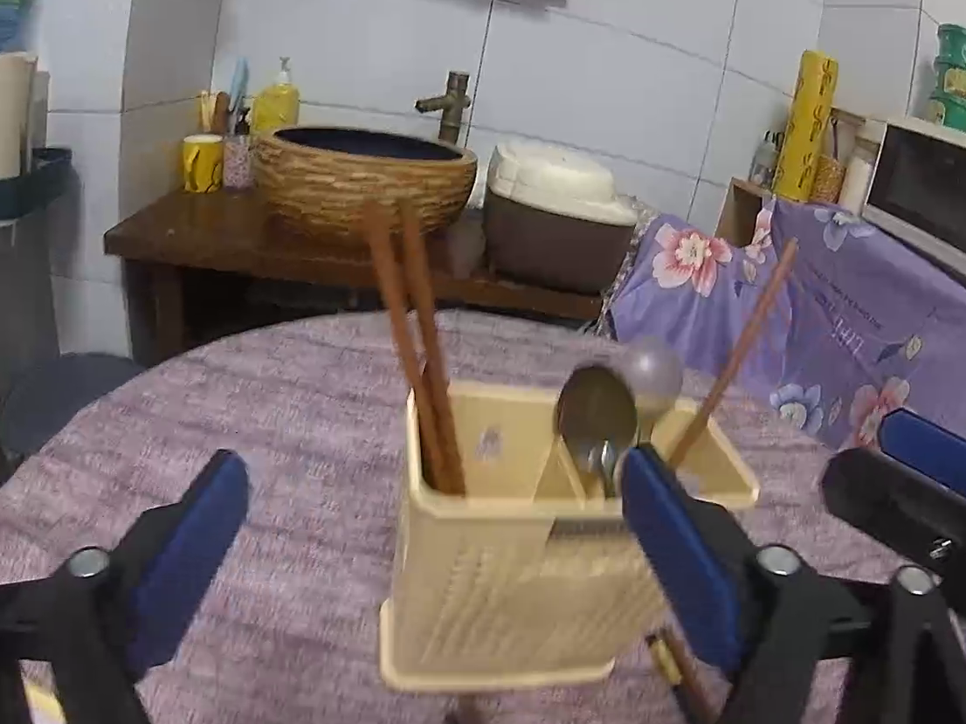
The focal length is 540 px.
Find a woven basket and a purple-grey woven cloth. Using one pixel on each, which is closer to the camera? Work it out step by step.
Woven basket: pixel (313, 187), depth ≈ 76.1 cm
Purple-grey woven cloth: pixel (270, 688), depth ≈ 21.4 cm
Comparison: 21.4 < 76.1
Closer to the camera: purple-grey woven cloth
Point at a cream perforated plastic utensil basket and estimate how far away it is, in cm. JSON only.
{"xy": [522, 582], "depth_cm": 18.6}
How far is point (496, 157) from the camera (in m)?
0.800
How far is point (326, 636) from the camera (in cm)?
25.2
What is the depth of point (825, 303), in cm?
83.8
